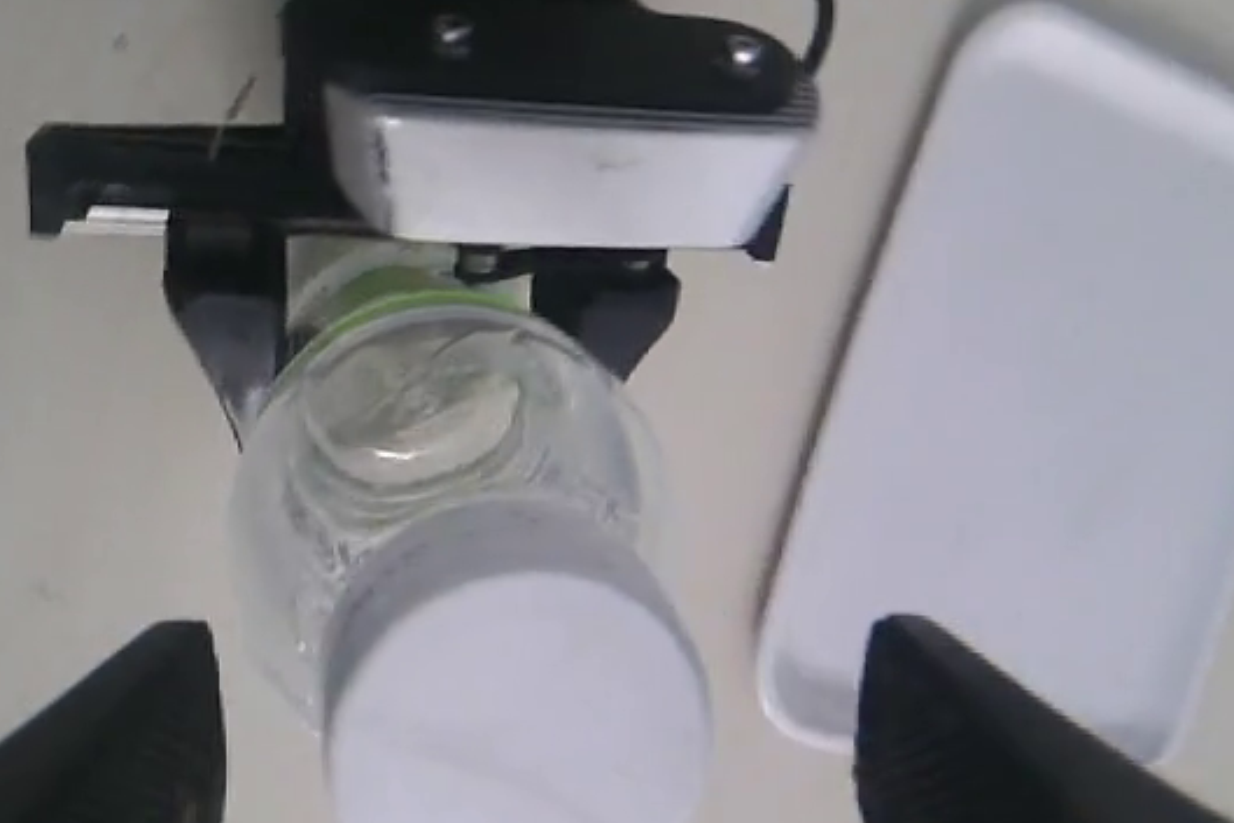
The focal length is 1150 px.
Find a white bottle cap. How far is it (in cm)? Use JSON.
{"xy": [519, 726], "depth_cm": 12.1}
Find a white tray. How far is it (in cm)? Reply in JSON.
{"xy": [1041, 465], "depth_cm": 43.6}
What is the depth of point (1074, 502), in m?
0.444
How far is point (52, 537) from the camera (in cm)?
32.4
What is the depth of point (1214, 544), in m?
0.473
